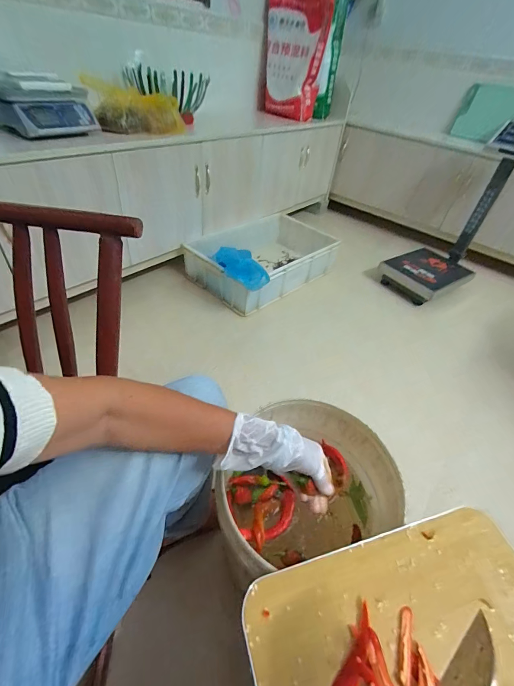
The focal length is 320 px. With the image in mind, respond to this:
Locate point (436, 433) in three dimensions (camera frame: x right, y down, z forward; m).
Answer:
(0.582, 0.294, 1.033)

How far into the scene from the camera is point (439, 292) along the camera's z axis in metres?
1.578

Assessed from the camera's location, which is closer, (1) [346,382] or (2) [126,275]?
(1) [346,382]

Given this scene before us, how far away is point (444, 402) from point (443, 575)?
0.831 m

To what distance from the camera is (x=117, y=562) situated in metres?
0.364

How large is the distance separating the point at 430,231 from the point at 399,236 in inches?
7.02

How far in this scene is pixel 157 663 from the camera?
0.596m

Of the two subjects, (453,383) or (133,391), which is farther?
(453,383)

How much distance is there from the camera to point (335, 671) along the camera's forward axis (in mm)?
352

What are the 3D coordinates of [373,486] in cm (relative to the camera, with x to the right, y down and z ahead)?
(23.1, 28.5, 63.2)

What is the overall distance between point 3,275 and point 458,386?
5.292ft

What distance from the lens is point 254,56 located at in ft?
5.661

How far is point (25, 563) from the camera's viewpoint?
13.05 inches

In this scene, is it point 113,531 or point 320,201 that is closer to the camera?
point 113,531

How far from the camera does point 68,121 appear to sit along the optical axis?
1.110 metres

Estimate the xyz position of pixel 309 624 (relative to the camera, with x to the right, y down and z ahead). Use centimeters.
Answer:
(6.2, 33.3, 37.7)

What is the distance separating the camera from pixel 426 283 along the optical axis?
5.183 feet

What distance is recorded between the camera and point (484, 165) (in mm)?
1664

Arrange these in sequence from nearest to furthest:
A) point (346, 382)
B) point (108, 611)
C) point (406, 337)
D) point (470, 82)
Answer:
point (108, 611) → point (346, 382) → point (406, 337) → point (470, 82)

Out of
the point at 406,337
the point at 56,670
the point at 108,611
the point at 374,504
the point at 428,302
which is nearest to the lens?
the point at 56,670

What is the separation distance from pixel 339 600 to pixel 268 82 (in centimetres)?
220.8

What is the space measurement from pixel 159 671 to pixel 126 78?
7.245 ft

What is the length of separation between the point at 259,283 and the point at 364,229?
1.169 m
